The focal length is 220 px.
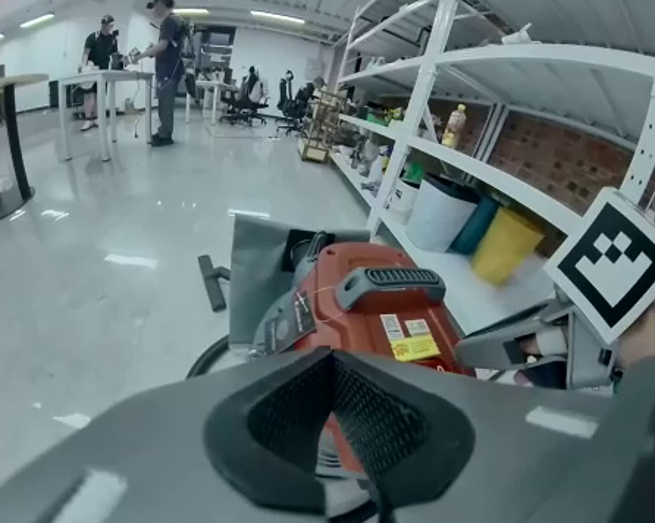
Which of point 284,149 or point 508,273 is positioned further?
point 284,149

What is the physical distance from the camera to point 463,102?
1.209 meters

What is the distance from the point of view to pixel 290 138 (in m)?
3.396

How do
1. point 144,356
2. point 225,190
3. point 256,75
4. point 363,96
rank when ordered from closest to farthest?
point 144,356 → point 225,190 → point 363,96 → point 256,75

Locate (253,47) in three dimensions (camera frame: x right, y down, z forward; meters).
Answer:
(-1.822, -5.173, 3.827)

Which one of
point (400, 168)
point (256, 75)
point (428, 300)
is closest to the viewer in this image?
point (428, 300)

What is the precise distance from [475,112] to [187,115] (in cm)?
437.1

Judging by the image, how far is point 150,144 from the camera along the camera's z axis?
183.4 cm

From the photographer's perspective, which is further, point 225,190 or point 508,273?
point 225,190

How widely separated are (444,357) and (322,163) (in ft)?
8.494

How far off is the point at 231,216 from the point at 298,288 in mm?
1001

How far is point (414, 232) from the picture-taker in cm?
92.8

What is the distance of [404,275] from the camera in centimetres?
24.6

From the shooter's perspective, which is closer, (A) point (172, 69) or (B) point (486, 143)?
(B) point (486, 143)

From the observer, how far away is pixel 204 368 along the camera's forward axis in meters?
0.516

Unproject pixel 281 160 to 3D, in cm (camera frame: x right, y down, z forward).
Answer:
(-49.8, -107.4, 219.2)

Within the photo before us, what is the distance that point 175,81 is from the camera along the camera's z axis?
1515 mm

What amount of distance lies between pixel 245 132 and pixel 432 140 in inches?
126.05

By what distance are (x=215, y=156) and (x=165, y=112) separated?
2.558ft

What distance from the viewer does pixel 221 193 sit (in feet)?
4.288

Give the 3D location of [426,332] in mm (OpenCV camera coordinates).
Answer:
(115, 84, 242)

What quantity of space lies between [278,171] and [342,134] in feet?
3.678

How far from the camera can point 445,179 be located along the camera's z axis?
0.895 meters
